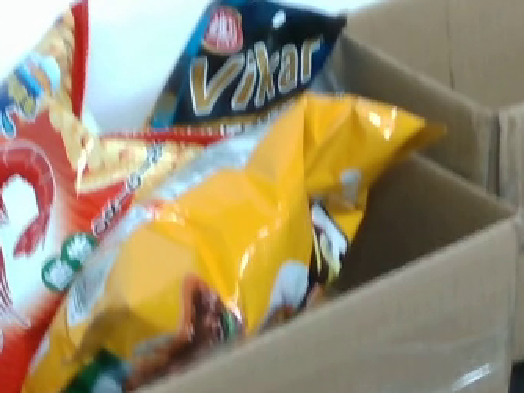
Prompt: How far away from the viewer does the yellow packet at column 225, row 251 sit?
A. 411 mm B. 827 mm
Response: A

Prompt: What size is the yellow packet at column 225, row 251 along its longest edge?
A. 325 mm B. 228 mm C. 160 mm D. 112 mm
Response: B

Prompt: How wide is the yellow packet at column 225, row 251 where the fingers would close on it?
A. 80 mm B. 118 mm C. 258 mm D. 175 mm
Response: A

